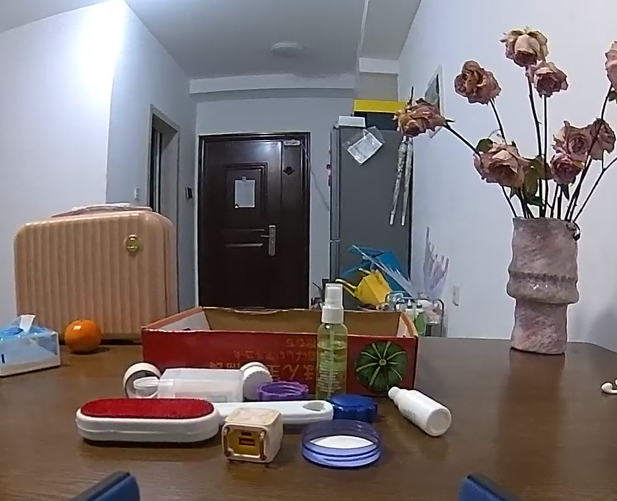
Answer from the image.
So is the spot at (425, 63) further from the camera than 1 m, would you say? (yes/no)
yes

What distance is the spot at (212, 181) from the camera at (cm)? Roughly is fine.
I'd estimate 526 cm.

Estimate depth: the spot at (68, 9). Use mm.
Approximately 3020 mm.

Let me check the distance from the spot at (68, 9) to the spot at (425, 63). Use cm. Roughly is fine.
roughly 252 cm

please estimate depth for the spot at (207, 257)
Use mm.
5252 mm.

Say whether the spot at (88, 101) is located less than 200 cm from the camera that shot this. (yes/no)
no

